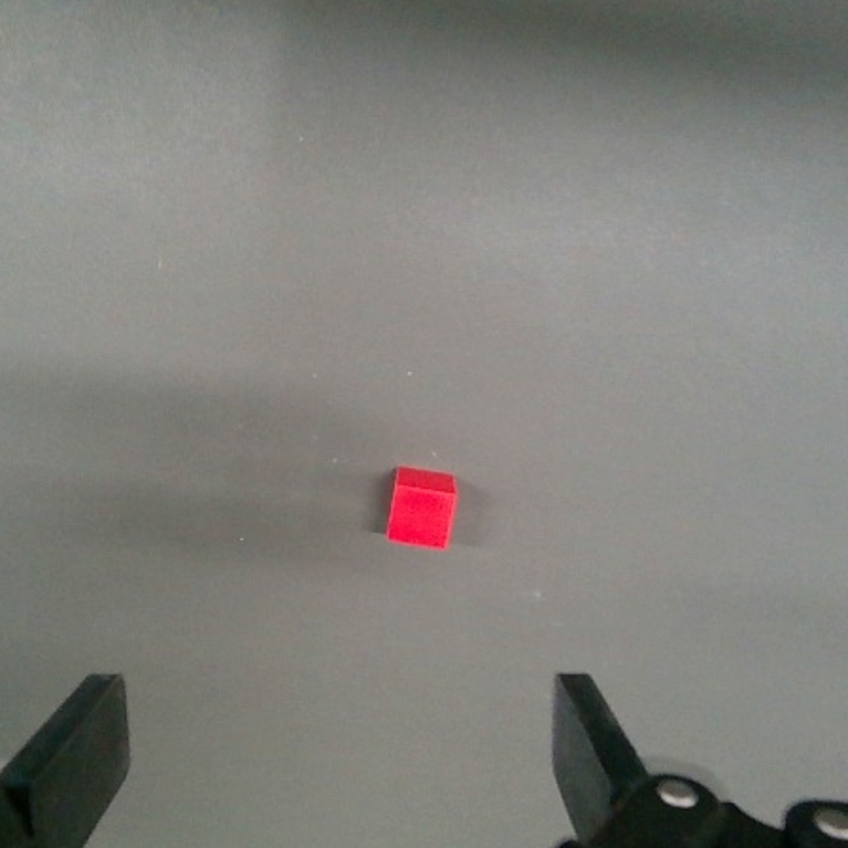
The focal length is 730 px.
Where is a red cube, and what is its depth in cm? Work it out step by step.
Pixel: (425, 495)
Edge pixels: (416, 545), (428, 471)
Size in the image = √((428 − 416)² + (545 − 471)²) = 75 px
True size ≈ 4.5 cm
Distance from the camera = focal length × true size / size in the image = 730 × 4.5 / 75 = 43.8 cm
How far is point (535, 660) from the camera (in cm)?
48.0
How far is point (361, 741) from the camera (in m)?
0.502
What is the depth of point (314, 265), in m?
0.422
